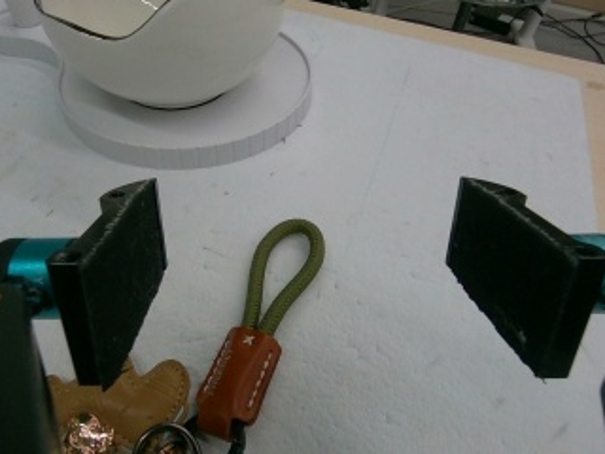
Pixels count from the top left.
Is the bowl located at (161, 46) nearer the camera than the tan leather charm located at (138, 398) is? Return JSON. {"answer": false}
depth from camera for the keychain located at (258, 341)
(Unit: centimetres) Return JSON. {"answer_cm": 15.4}
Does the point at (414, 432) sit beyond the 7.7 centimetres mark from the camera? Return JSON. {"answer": true}
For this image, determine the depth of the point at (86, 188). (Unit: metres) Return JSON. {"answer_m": 0.213}
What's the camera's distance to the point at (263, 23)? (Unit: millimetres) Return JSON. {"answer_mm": 209}
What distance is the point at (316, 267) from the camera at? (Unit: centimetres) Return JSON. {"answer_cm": 18.7}
